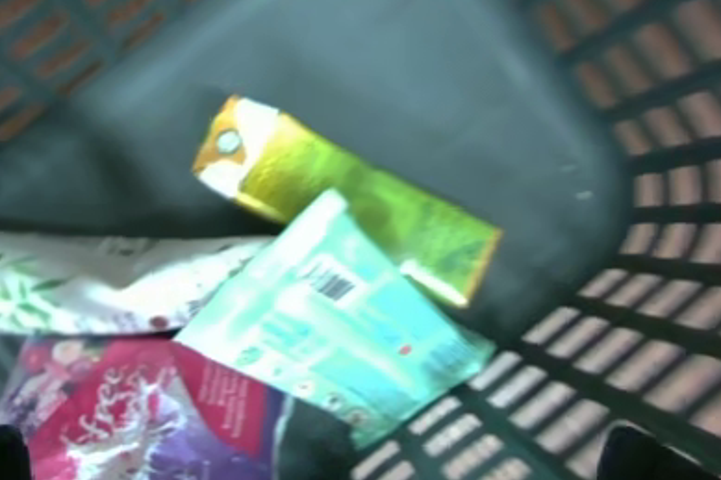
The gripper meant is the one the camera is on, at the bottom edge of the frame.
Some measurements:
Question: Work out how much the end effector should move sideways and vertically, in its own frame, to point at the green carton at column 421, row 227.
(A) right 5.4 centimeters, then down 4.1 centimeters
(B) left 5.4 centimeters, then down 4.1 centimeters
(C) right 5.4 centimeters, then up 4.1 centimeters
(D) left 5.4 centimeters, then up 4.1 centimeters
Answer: A

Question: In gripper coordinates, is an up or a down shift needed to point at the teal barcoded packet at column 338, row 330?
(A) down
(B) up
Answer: A

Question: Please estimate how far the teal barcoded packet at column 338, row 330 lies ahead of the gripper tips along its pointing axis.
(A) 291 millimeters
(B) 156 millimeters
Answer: B

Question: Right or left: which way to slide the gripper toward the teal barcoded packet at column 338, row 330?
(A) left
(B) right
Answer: B

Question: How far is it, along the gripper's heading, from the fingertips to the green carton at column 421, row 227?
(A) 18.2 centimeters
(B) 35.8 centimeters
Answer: A

